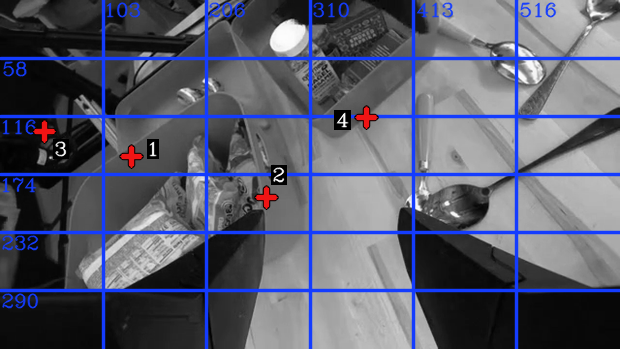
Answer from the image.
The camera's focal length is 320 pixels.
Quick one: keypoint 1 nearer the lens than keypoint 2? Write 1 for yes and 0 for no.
0

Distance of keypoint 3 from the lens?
66.7 centimeters

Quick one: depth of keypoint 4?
39.9 centimeters

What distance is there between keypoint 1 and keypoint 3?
42.8 centimeters

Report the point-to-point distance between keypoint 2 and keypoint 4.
17.9 centimeters

